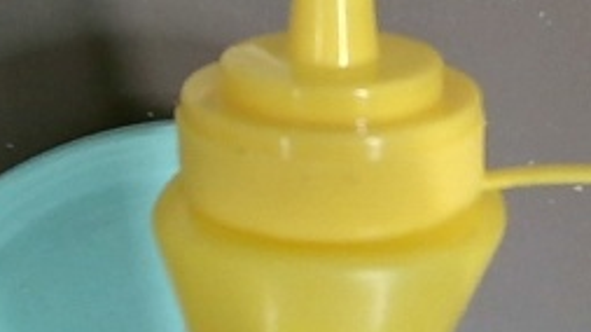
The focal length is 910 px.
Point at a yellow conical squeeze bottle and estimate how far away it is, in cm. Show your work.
Position in the image: (330, 225)
Endpoints: (160, 204), (458, 314)
Apparent size = √((458 − 160)² + (314 − 204)²) = 318 px
Real size ≈ 3.7 cm
Distance = focal length × real size ÷ apparent size = 910 × 3.7 ÷ 318 = 10.6 cm
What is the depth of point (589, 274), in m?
0.40
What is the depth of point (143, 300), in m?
0.31
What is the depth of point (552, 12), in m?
0.33
